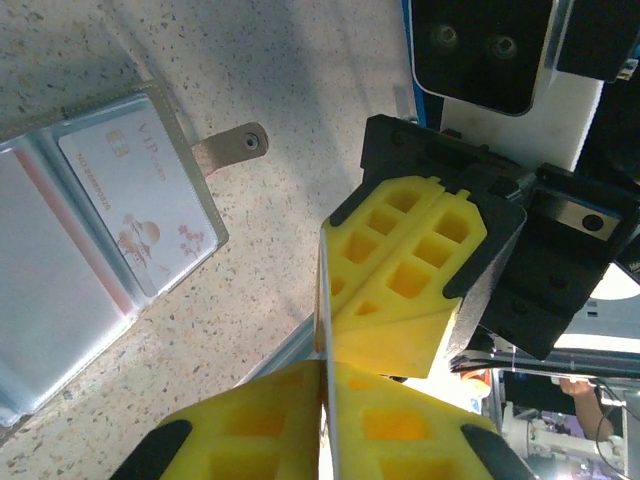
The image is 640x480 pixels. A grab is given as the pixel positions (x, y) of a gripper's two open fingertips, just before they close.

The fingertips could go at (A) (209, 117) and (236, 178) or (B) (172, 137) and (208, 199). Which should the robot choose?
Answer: A

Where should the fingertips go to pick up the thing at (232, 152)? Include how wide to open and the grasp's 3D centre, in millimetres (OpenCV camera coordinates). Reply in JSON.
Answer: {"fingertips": [[224, 179], [227, 115]], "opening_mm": 42, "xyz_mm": [-60, -59, 247]}

